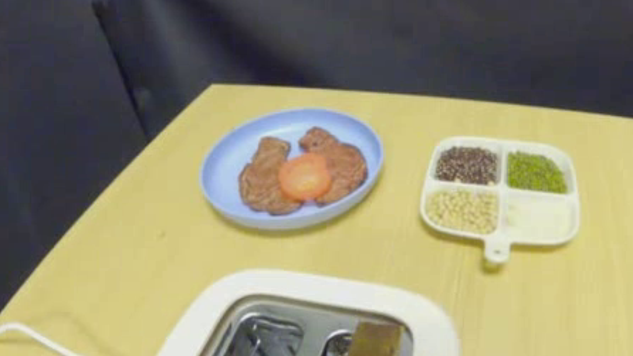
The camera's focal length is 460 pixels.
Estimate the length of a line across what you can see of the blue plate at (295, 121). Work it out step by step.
Actual size ≈ 20.4 cm
Edge pixels: (202, 187), (382, 151)
Size in pixels = √((382 - 202)² + (187 - 151)²) = 184 px
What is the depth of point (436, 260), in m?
0.405
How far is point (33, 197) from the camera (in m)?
0.693
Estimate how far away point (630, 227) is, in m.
0.414
